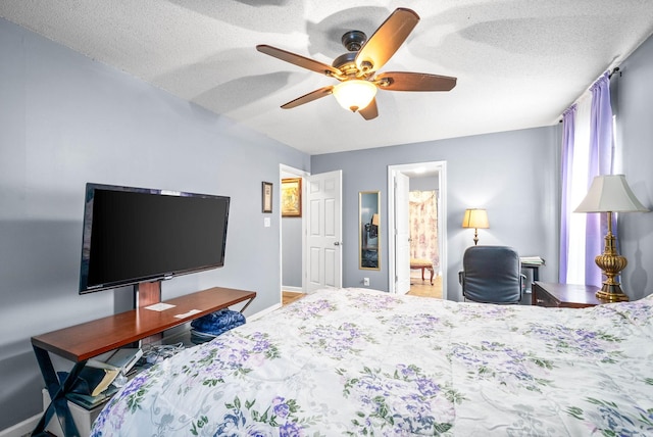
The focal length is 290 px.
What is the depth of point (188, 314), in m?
2.221
